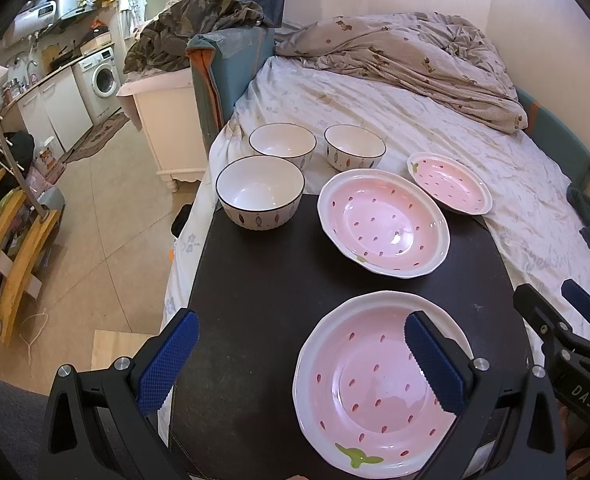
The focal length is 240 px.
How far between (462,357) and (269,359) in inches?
7.72

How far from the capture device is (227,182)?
0.30 metres

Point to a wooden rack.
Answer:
[15,233]

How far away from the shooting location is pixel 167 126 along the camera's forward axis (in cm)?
71.2

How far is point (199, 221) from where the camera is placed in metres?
0.33

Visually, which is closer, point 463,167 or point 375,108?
point 463,167

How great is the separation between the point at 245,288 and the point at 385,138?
0.44 meters

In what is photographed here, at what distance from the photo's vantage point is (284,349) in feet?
0.75

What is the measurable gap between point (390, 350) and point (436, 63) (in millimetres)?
1095

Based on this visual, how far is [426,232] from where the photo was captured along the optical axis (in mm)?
316

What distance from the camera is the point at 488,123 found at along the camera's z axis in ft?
2.17

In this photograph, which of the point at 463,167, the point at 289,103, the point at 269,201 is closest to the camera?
the point at 269,201

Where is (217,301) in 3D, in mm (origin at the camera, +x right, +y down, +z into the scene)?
(-87, 69, 255)

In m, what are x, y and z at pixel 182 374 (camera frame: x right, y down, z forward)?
(-0.117, 0.139, 0.203)

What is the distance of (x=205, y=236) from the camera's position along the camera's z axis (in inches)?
12.27

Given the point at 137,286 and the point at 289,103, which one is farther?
the point at 137,286

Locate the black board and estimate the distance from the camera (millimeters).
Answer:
(259, 304), 257 millimeters

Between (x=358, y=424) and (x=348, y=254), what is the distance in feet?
0.59

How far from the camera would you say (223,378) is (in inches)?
8.10

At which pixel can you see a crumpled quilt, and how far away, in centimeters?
(409, 55), 71.7 centimeters
